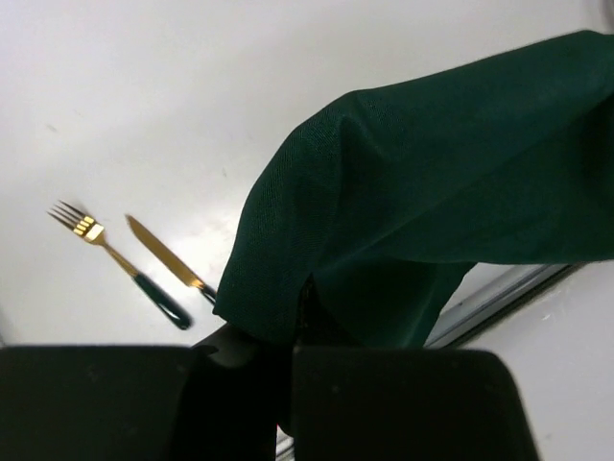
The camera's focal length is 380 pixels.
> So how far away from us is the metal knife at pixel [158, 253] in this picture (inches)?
16.5 inches.
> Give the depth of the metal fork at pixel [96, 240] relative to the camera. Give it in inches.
16.3 inches.
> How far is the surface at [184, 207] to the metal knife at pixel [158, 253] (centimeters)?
5.8 centimeters.
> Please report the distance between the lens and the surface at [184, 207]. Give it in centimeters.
41.9 centimeters.
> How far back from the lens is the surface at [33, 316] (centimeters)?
41.2 centimeters.
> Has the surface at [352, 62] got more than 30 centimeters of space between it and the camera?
Yes.
